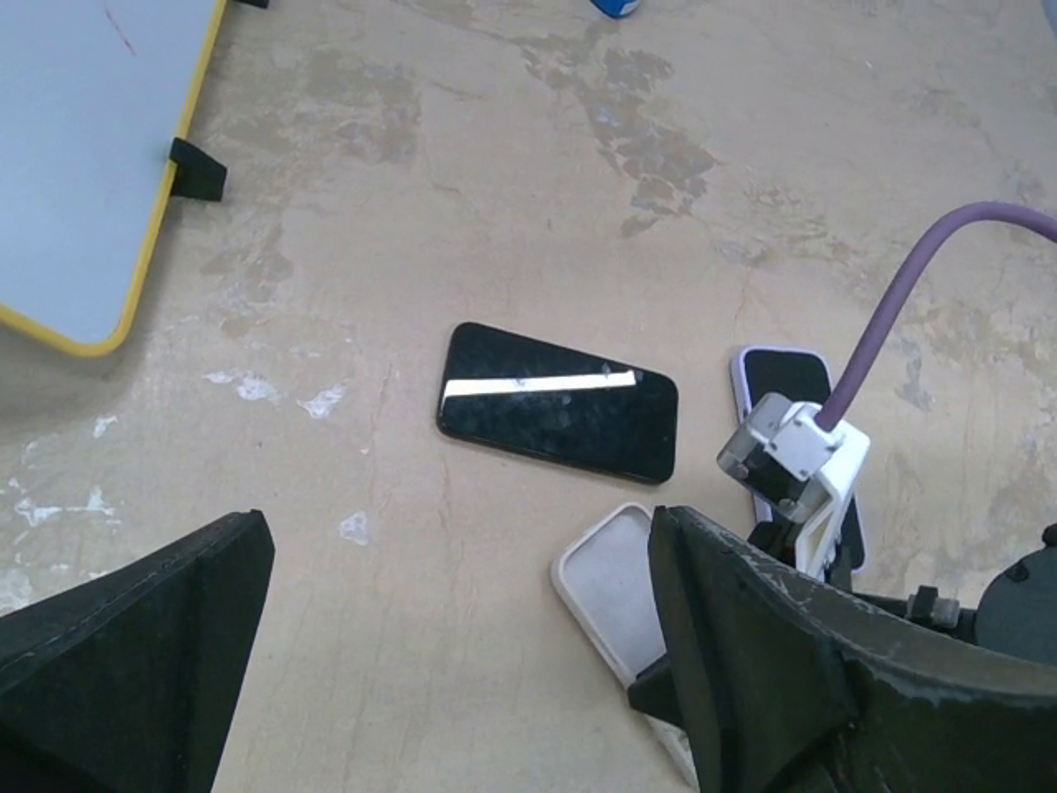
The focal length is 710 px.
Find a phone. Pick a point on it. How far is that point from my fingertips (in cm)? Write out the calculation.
Where the fingertips would meet: at (462, 524), depth ~ 14.8 cm
Phone: at (557, 402), depth ~ 41.7 cm
Forward = object depth - fingertip depth = 41.7 - 14.8 = 26.9 cm
Right of the fingertips ~ 4.2 cm
Down from the fingertips ~ -2.6 cm
Distance = sqrt(forward**2 + right**2 + down**2) = sqrt(26.9**2 + 4.2**2 + (-2.6)**2) = 27.3 cm
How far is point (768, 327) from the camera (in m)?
0.495
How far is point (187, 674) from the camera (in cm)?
11.0
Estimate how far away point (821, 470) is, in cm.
25.4
